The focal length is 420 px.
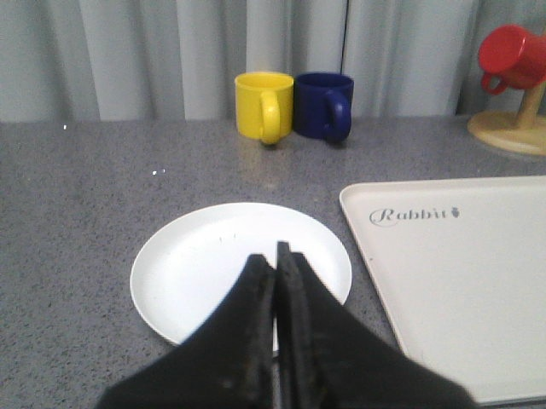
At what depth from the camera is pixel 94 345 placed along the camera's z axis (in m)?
0.308

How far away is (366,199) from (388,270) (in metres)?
0.118

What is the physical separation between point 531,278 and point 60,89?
68.6 cm

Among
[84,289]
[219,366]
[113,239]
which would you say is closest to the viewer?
[219,366]

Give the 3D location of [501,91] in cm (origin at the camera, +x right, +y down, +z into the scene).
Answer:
(31.5, -13.0, 58.5)

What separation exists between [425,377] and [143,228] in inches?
15.86

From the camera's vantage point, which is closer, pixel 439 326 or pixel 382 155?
pixel 439 326

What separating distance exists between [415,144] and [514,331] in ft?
1.114

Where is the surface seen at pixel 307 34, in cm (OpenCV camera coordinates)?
(5.2, -23.2, 64.3)

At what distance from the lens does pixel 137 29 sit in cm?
63.6

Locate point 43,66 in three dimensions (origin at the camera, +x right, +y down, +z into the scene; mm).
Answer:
(-352, -181, 643)

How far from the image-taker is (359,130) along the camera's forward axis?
65.4cm

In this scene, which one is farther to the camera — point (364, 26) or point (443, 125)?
point (443, 125)

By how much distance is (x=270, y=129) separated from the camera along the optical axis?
22.35 inches

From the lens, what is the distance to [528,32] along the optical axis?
523 mm

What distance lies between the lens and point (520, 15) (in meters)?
0.644

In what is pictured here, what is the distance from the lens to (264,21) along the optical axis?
620 millimetres

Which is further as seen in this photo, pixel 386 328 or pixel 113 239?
pixel 113 239

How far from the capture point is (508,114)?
0.682 meters

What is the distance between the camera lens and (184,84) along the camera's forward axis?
0.665m

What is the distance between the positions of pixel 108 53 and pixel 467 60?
1.846ft

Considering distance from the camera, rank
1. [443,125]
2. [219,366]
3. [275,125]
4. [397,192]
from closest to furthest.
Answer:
1. [219,366]
2. [397,192]
3. [275,125]
4. [443,125]

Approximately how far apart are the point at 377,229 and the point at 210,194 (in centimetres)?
19.4
